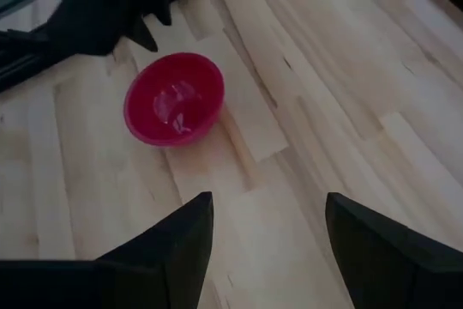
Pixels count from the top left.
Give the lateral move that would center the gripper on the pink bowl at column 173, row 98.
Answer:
Left: 98 mm.
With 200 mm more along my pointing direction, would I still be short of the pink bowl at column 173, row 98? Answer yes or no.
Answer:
Yes.
